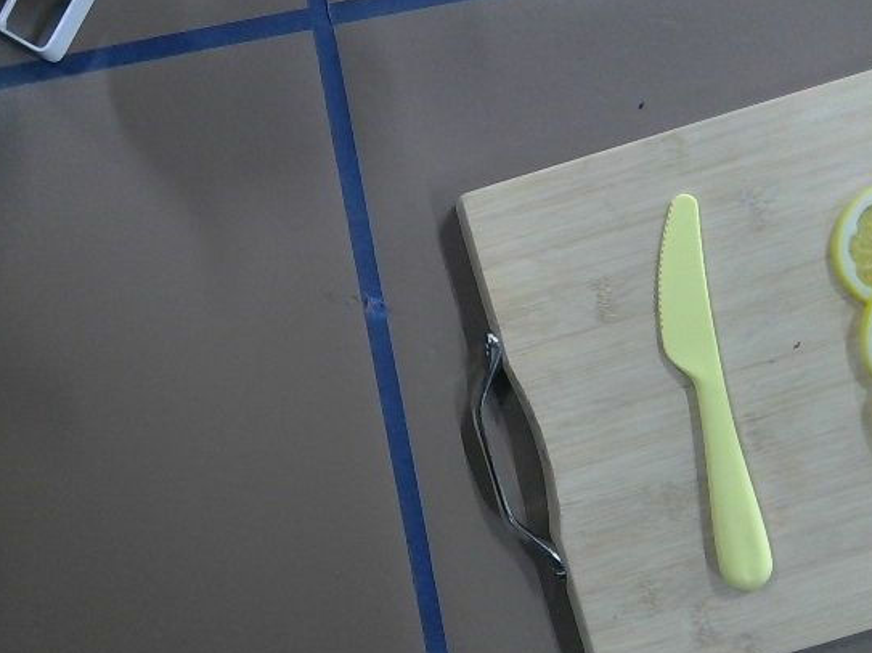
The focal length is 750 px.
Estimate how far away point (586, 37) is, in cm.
34.2
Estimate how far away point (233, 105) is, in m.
0.34
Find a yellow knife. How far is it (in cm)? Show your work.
Pixel: (686, 336)
Edge pixels: (667, 215), (746, 589)
Span in pixels = √((746 - 667)² + (589 - 215)²) = 382 px
Real span ≈ 16.9 cm
Depth = focal length · real span / span in pixels = 750 · 16.9 / 382 = 33.2 cm
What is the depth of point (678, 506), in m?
0.33
